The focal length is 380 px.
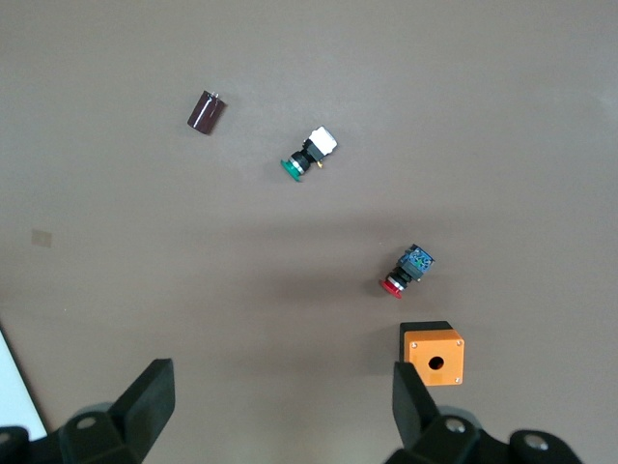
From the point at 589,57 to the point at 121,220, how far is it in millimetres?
703

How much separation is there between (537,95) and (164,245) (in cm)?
57.9

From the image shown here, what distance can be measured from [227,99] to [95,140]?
201mm

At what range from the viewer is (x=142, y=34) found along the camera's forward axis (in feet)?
1.657

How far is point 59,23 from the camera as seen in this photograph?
0.503m

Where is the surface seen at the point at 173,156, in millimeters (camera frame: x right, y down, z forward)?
(-199, -111, 536)

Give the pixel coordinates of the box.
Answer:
[434, 353]

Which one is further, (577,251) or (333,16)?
(577,251)

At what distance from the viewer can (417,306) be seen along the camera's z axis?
1.899 ft

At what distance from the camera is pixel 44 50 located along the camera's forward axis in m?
0.510

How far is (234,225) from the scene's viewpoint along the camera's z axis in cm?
55.6

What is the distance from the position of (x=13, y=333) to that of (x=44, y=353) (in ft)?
0.187

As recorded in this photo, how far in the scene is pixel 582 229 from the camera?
554 millimetres

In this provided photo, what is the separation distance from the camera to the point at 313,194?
0.546 meters

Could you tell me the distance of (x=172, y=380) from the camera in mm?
160

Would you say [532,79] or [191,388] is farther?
[191,388]

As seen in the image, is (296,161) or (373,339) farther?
(373,339)

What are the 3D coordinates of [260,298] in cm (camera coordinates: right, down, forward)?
(-7.9, 10.0, 57.7)
